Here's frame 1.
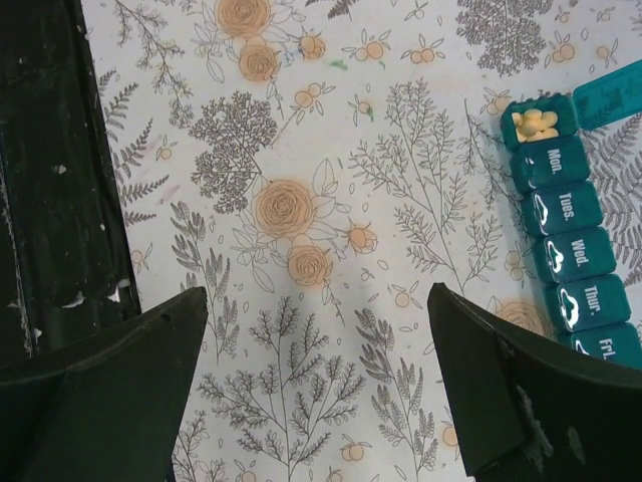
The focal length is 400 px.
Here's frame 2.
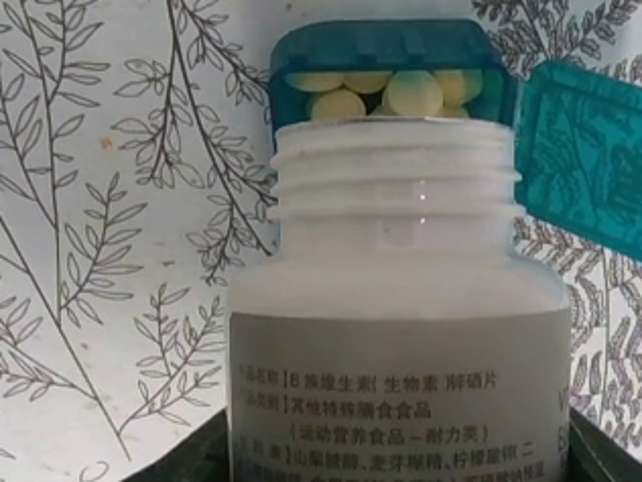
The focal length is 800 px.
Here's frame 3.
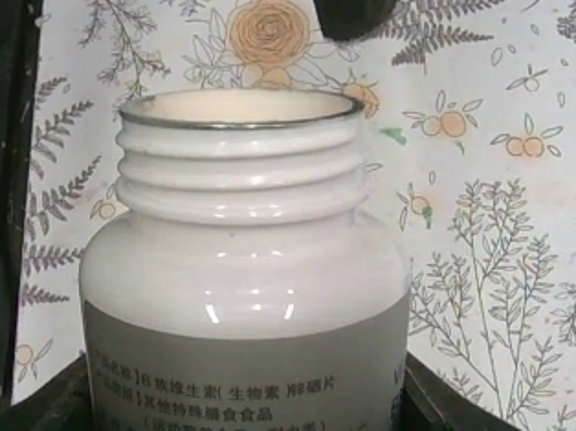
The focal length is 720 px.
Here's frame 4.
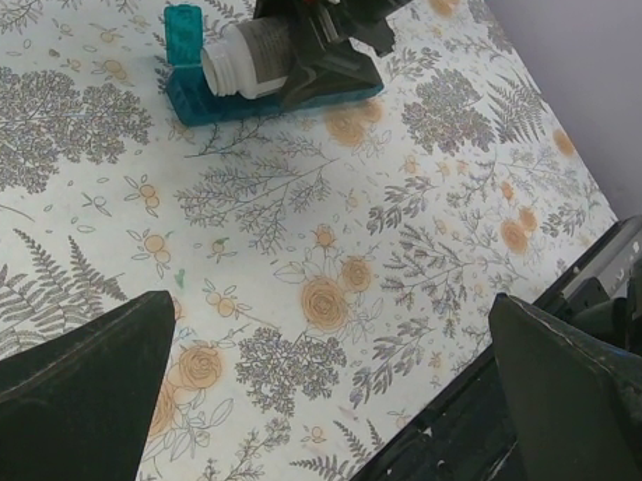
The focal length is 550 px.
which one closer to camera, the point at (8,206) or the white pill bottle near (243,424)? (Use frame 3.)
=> white pill bottle near (243,424)
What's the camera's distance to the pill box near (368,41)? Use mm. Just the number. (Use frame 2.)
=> 131
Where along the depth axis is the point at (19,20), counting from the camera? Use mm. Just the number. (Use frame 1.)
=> 287
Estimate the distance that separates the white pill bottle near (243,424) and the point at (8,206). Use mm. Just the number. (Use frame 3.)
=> 270
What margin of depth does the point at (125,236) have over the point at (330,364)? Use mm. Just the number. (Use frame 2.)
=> 73
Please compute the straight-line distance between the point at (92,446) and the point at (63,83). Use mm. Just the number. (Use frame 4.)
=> 314
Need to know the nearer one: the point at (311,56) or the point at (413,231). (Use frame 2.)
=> point at (413,231)
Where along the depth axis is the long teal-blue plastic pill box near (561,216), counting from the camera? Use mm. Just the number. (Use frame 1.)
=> 233
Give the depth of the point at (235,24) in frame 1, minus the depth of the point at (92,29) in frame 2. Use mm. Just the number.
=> 135
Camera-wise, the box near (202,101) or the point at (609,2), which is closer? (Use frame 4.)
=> box near (202,101)
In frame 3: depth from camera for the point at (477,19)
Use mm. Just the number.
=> 353
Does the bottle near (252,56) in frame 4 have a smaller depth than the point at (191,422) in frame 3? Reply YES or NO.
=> NO
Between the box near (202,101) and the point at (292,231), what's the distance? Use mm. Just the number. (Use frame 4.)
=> 114
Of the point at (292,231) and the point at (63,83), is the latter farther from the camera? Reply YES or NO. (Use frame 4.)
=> NO
